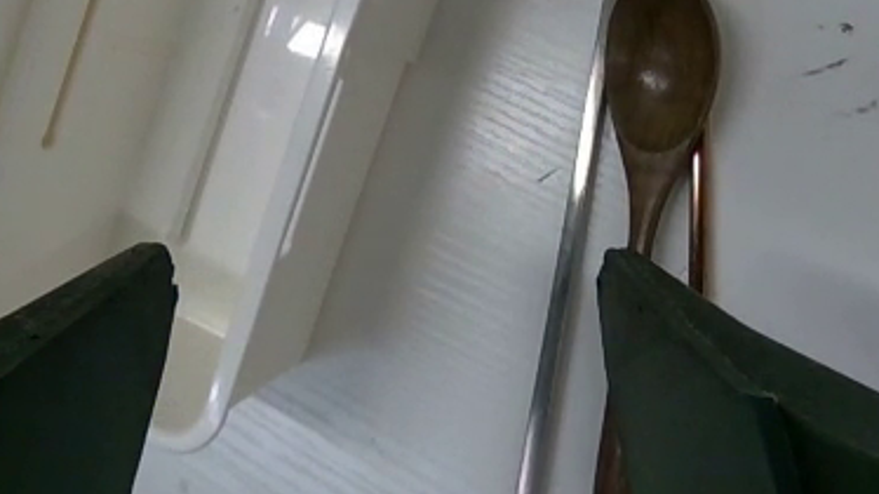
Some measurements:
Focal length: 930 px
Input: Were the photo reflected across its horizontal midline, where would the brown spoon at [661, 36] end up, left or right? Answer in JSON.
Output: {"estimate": "right"}
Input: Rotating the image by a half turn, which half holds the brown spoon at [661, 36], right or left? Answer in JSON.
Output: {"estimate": "left"}
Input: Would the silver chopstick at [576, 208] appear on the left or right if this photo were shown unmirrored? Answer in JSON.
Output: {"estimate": "right"}
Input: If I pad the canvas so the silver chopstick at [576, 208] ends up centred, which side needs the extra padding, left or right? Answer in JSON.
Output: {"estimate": "right"}
